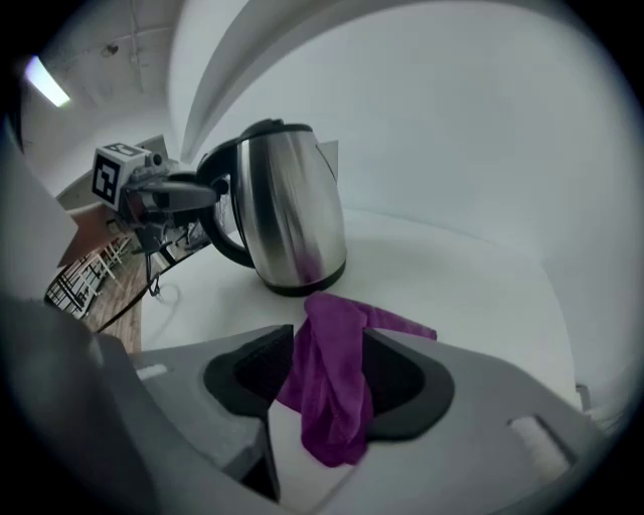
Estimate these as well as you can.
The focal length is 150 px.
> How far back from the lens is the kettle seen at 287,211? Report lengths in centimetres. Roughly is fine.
roughly 18 centimetres
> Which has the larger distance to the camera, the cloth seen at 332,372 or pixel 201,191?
pixel 201,191
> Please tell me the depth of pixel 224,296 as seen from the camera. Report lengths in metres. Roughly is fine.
roughly 0.25 metres
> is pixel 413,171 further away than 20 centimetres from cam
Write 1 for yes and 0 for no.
1
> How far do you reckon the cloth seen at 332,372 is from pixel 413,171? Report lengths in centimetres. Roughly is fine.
roughly 47 centimetres
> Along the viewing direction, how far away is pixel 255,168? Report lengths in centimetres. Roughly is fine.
roughly 16 centimetres
